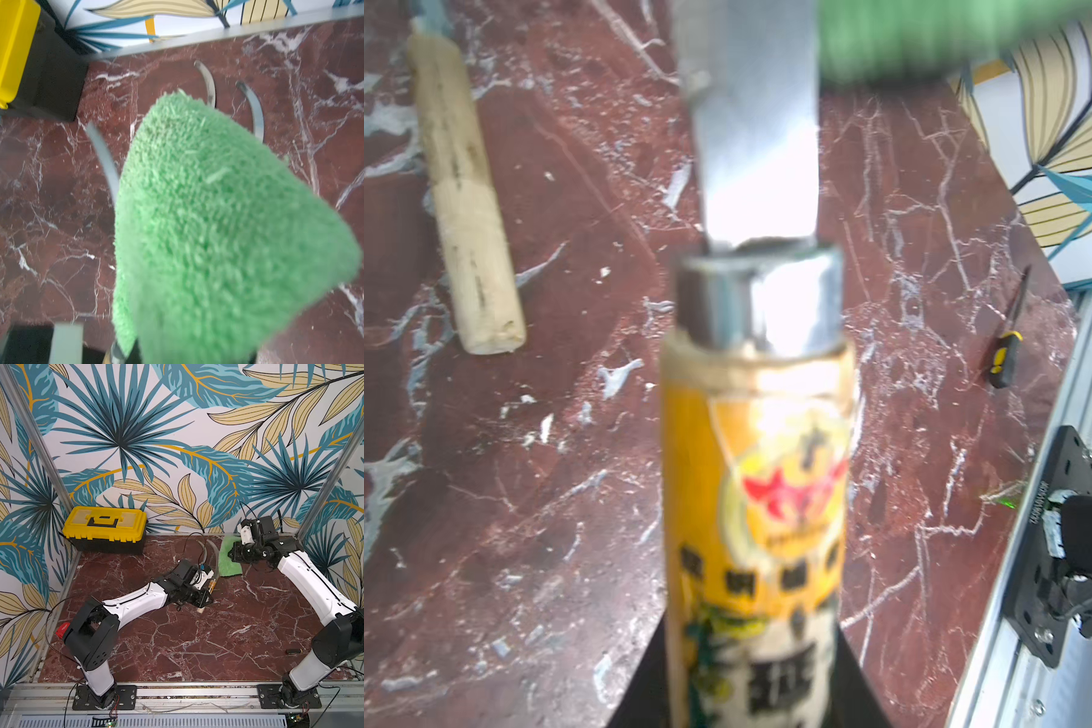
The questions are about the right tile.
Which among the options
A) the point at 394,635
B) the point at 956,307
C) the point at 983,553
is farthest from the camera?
the point at 956,307

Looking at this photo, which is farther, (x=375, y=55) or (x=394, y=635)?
(x=375, y=55)

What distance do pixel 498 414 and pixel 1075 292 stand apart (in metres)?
0.663

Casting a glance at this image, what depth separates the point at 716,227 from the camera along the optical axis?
0.045 metres

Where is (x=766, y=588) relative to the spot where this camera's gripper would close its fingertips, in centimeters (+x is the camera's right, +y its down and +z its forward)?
(0.0, -2.6, -4.8)

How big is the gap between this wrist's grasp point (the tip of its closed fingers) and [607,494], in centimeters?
11.8

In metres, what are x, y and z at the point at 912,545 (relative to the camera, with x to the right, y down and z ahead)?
(0.131, 0.120, 0.282)

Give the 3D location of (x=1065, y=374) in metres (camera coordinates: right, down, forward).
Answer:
(0.372, 0.010, 0.432)

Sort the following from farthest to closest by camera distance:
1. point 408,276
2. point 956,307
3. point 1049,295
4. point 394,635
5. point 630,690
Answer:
point 1049,295
point 956,307
point 408,276
point 394,635
point 630,690

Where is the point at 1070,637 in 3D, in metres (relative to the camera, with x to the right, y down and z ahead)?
(0.301, 0.225, 0.344)

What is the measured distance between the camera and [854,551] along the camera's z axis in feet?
0.849

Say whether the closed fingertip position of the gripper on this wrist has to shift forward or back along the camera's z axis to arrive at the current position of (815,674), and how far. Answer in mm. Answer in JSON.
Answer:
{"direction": "back", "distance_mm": 42}

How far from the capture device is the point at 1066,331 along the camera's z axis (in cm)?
44.8

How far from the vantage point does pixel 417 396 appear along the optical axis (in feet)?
0.558

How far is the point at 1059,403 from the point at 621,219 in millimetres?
464

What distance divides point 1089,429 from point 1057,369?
0.072m

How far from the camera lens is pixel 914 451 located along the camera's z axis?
0.980ft

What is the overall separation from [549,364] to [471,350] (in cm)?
3.3

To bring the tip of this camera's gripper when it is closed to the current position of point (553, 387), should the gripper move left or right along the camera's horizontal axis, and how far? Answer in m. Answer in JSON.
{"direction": "left", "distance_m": 0.085}

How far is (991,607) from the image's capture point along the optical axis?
0.310 meters

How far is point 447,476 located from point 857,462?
227 millimetres

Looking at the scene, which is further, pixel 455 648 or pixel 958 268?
pixel 958 268

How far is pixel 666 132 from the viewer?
0.808ft

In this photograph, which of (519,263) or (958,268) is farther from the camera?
(958,268)

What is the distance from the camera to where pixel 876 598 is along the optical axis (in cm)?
26.0

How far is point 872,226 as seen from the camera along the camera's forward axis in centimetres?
32.1

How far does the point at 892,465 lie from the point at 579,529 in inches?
8.22
